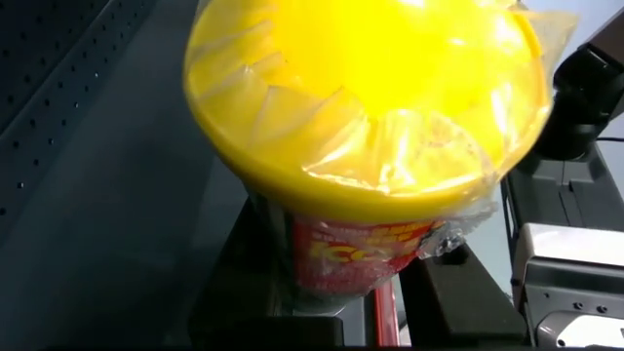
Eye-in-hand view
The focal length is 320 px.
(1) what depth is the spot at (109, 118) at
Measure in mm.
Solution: 341 mm
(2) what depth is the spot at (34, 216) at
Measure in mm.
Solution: 272 mm
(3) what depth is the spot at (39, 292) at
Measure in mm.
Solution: 236 mm
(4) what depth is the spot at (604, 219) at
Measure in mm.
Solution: 434 mm
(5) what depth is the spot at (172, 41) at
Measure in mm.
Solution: 422 mm
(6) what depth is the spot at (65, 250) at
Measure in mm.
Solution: 255 mm
